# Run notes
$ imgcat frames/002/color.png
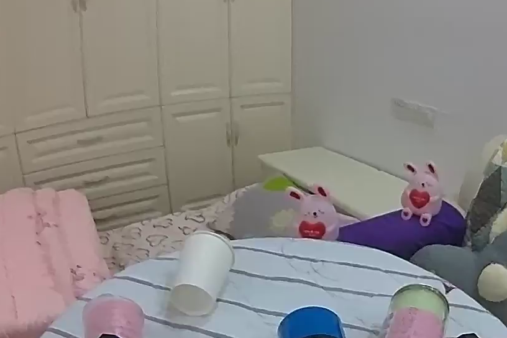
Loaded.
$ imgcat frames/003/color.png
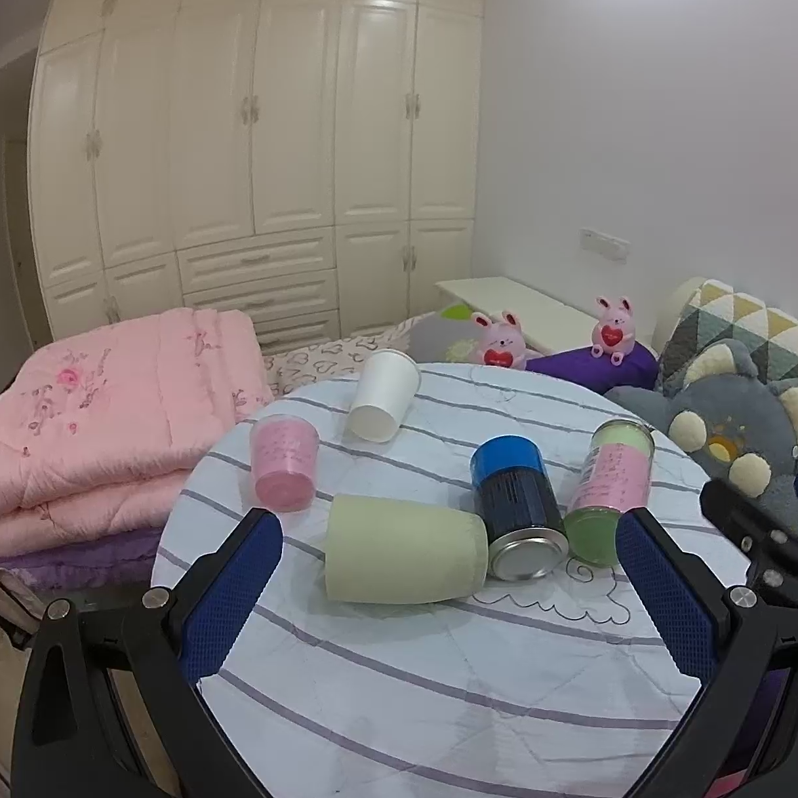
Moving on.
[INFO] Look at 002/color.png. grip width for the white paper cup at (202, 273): 60mm
